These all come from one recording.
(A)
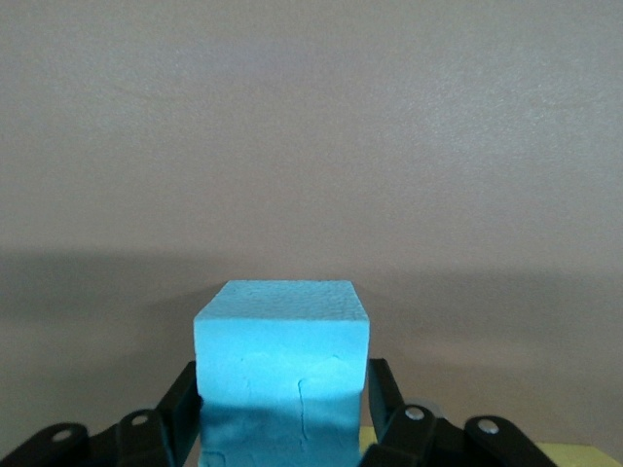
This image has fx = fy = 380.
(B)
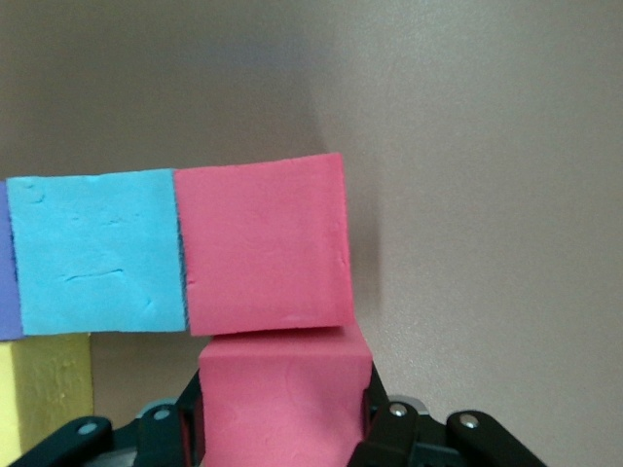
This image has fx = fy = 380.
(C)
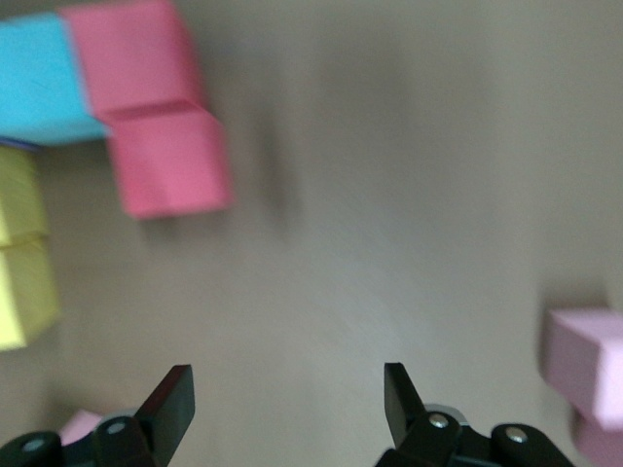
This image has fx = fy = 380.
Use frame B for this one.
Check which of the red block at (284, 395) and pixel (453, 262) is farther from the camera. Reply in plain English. I'd go with pixel (453, 262).
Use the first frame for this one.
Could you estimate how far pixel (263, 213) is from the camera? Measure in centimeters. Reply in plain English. Close to 18.1 centimetres.
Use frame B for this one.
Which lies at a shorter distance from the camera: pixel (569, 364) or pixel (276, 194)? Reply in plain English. It's pixel (276, 194).
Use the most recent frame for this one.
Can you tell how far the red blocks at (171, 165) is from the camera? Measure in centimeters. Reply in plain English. Roughly 23.2 centimetres.
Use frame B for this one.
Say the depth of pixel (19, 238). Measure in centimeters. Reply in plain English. Maybe 13.2 centimetres.
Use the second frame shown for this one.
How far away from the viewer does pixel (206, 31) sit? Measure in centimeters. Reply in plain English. It's roughly 18.8 centimetres from the lens.
